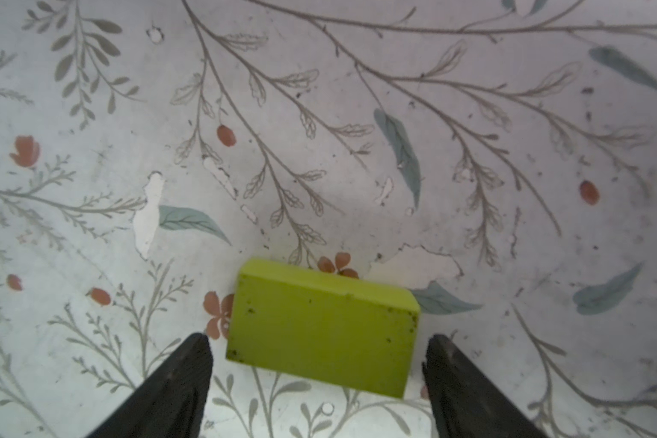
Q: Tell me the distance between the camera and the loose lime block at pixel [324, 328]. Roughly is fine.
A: 9cm
